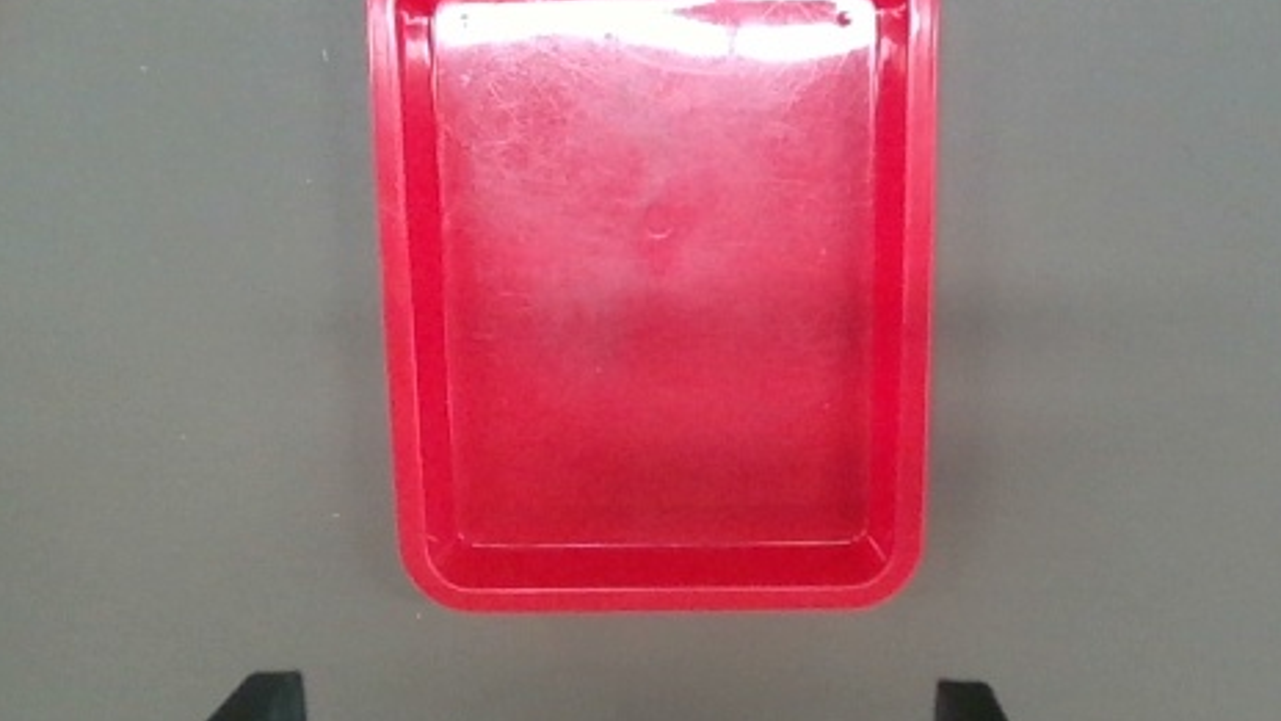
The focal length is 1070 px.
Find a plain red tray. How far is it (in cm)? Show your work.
Position in the image: (652, 139)
Opposite edges: (385, 267), (929, 267)
Size in pixels = 929 − 385 = 544 px
Actual size ≈ 26.2 cm
Distance from the camera = focal length × actual size ÷ size in pixels = 1070 × 26.2 ÷ 544 = 51.5 cm
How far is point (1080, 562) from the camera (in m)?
0.57
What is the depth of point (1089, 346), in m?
0.55
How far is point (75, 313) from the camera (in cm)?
55.0
